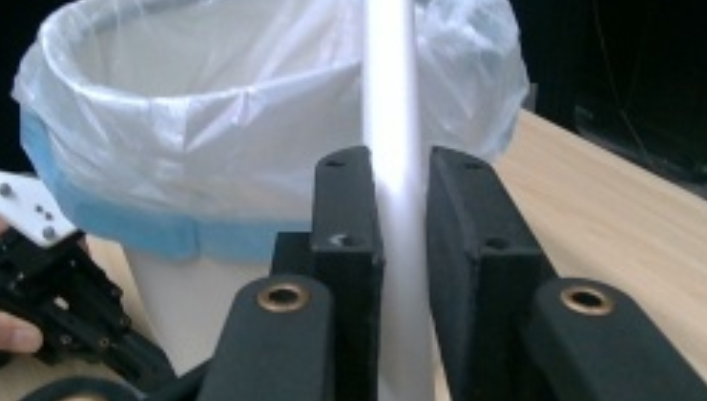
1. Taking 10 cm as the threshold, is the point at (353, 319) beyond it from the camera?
Nope.
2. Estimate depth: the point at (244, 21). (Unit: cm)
39.1 cm.
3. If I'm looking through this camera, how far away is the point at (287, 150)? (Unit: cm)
23.8 cm.
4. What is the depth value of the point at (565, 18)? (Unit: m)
1.557 m.
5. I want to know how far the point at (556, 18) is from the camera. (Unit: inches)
61.8 in.
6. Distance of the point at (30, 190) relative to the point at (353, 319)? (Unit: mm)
326 mm.
